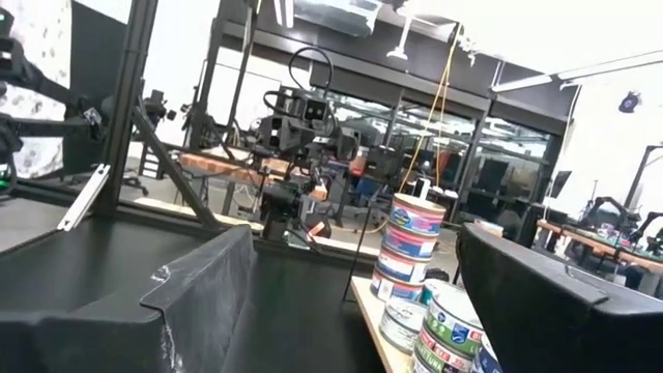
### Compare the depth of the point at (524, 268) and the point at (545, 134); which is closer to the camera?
the point at (524, 268)

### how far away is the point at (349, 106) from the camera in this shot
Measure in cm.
about 436.2 cm

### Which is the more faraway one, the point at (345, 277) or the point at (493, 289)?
the point at (345, 277)

